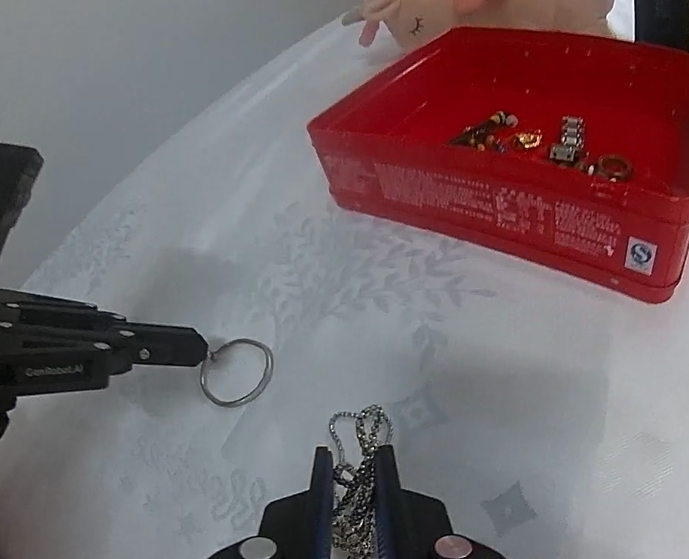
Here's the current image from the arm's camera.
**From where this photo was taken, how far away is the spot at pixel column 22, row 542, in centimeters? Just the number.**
21.7

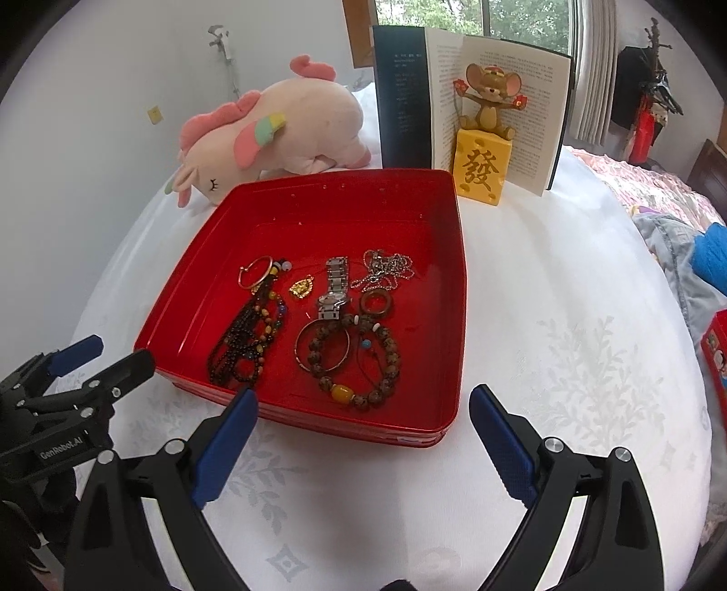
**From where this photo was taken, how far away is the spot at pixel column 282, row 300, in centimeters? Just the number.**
25.8

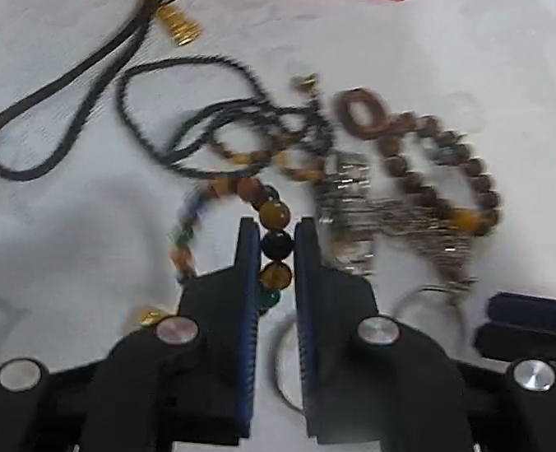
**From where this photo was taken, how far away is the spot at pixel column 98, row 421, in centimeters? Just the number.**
6.7

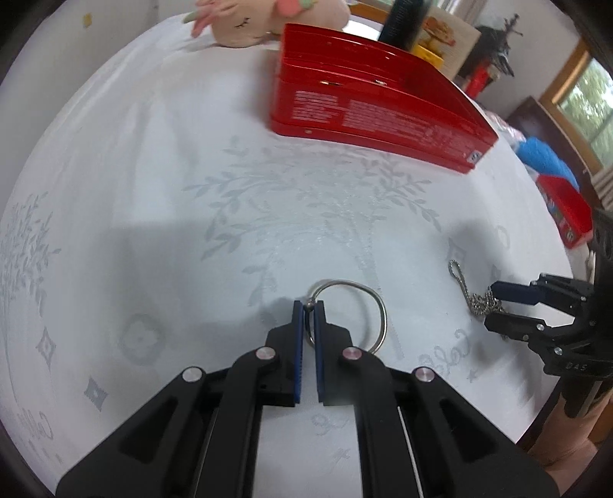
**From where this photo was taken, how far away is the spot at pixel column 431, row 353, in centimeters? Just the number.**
13.3

